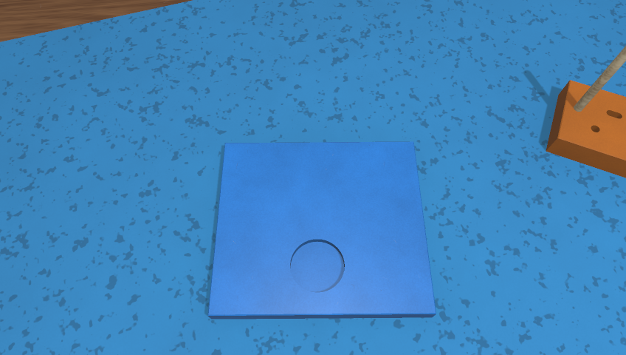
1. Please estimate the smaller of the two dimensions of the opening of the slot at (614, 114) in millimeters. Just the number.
5
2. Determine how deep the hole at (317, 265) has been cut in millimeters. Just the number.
4
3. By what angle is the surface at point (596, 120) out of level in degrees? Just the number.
0
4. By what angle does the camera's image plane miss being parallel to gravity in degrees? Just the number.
62
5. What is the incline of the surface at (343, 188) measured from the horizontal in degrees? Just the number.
0
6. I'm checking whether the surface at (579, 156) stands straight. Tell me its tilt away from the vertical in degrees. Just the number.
0
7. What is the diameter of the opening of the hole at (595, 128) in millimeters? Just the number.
5
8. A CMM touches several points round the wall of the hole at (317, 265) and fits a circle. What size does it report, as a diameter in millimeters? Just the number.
29
